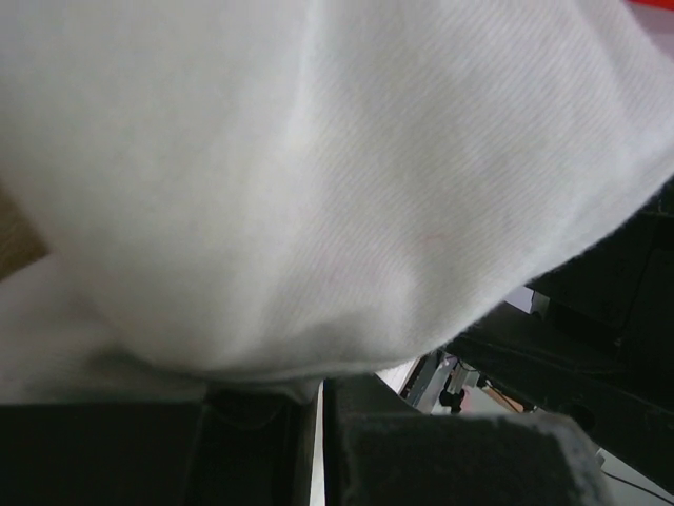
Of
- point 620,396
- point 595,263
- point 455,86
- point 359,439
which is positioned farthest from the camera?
point 595,263

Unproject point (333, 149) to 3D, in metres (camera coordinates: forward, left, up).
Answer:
(0.060, 0.002, 0.016)

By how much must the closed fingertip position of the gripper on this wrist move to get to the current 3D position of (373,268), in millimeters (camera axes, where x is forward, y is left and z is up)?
(-84, -13, 23)

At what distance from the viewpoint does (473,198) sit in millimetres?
62

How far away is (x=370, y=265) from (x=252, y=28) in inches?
1.43

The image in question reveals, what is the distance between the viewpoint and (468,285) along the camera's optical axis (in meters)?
0.066

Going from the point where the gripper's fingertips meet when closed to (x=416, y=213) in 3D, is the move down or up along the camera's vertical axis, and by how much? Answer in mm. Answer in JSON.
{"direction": "up", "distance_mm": 31}

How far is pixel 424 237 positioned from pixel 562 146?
0.024m

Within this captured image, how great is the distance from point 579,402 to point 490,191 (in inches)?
3.60

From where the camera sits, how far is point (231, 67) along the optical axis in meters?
0.053

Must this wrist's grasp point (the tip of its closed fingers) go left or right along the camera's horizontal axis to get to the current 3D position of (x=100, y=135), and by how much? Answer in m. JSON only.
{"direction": "left", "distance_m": 0.024}

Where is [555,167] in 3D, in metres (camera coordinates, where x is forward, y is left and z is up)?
(0.061, -0.032, 0.013)

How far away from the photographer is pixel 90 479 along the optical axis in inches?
1.18

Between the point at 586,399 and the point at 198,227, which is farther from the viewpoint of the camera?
the point at 586,399

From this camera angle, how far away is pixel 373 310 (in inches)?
2.59

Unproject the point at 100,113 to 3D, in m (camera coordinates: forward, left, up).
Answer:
(0.054, 0.032, 0.019)

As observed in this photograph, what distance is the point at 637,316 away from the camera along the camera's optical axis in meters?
0.128

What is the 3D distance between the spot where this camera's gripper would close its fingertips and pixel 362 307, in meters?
0.085

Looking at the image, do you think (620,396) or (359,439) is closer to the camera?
(359,439)

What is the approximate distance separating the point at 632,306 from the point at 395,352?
0.102 meters

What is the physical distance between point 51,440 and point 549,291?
163 mm

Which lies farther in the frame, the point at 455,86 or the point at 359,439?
the point at 455,86

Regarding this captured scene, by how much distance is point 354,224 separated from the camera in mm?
62

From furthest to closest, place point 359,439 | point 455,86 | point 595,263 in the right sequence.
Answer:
point 595,263 > point 455,86 > point 359,439

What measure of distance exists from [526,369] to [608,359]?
0.095 feet

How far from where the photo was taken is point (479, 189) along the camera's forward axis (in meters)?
0.061

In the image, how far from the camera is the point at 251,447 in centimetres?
4.6
